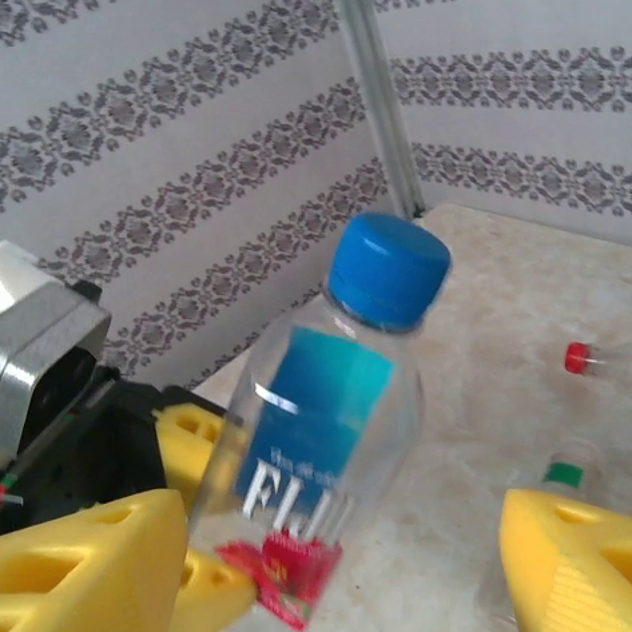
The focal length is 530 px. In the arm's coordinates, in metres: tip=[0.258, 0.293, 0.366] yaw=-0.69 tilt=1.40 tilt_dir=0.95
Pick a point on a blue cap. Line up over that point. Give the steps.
Blue cap: pixel (389, 265)
Spot straight below the gripper: below the image
Gap right in the image ≈ 0.016 m
Gap up in the image ≈ 0.059 m
Image right, in the arm's axes = (cos(yaw), sin(yaw)) = (cos(-0.69), sin(-0.69)) = (0.771, -0.637)
Image up, in the arm's axes = (-sin(yaw), cos(yaw)) = (0.637, 0.771)
Move = gap right × image right + gap up × image up = 0.016 × (0.771, -0.637) + 0.059 × (0.637, 0.771) = (0.050, 0.035) m
New position = tip + move = (0.258, 0.293) + (0.050, 0.035) = (0.308, 0.328) m
Distance to move = √(0.050² + 0.035²) = 0.061 m
Lined up to begin with (within 0.02 m)? 0.061 ≥ 0.02, so no
